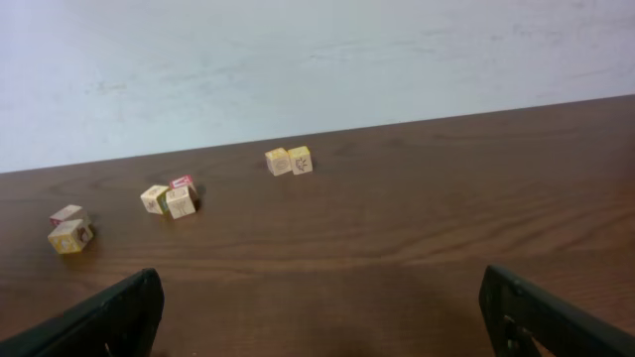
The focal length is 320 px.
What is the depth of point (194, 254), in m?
0.37
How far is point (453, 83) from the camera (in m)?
0.55
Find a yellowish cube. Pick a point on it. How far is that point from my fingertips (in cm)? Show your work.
Where the fingertips would meet: at (313, 295), depth ≈ 9.5 cm
Yellowish cube: at (299, 154), depth ≈ 47.1 cm
Ahead = object depth - fingertip depth = 47.1 - 9.5 = 37.6 cm
Right of the fingertips ≈ -2.2 cm
Down from the fingertips ≈ -6.8 cm
Total distance = √(ahead² + right² + down²) = √(37.6² + (-2.2)² + (-6.8)²) = 38.3 cm
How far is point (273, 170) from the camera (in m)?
0.49
